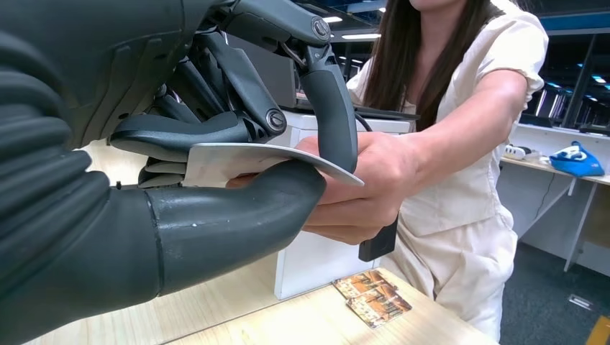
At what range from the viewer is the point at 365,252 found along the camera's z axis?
320mm

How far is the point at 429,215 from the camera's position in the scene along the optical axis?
2.066 ft

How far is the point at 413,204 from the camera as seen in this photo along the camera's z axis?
637mm

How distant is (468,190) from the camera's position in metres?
0.614

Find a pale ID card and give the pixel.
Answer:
(237,159)

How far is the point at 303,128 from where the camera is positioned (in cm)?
34.6
